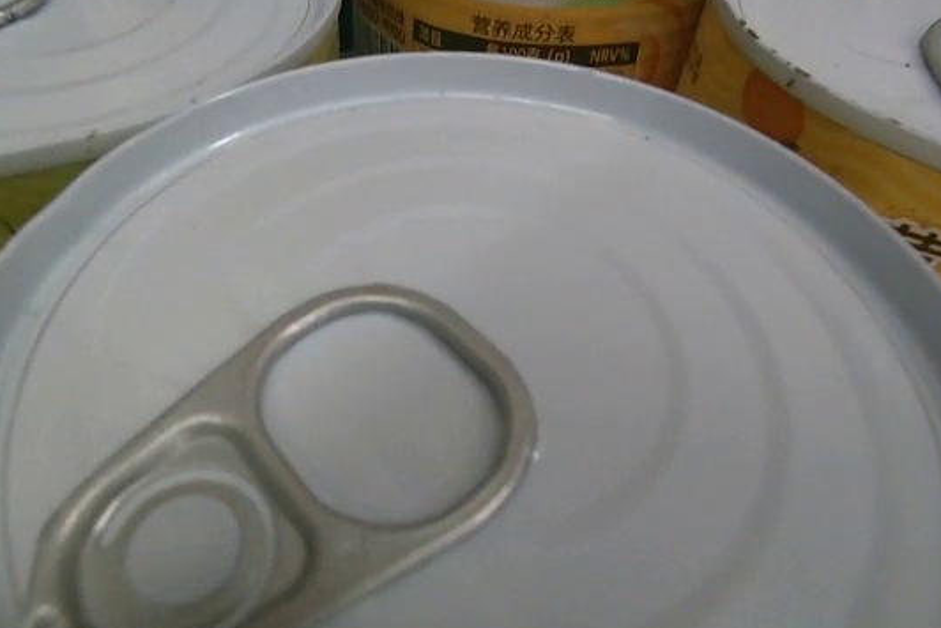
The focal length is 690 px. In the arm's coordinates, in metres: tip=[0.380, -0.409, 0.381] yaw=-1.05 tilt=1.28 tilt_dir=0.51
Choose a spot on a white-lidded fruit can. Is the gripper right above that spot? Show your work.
White-lidded fruit can: at (437, 402)
Spot straight below the gripper: (438, 497)
Gap right in the picture ≈ -0.002 m
Gap up in the picture ≈ -0.015 m (as if seen from straight overhead; perspective puts the point's pixel above the landing spot)
Picture right, in the arm's axes = (cos(yaw), sin(yaw)) = (cos(-1.05), sin(-1.05)) = (0.498, -0.867)
Picture up, in the arm's axes = (-sin(yaw), cos(yaw)) = (0.867, 0.498)
Move = gap right · picture right + gap up · picture up = -0.002 · (0.498, -0.867) + (-0.015) · (0.867, 0.498) = (-0.014, -0.006) m
New position = tip + move = (0.380, -0.409) + (-0.014, -0.006) = (0.366, -0.415) m
Length of the move = √((-0.014)² + (-0.006)²) = 0.015 m
Lined up (within 0.02 m)? 0.015 < 0.02, so yes
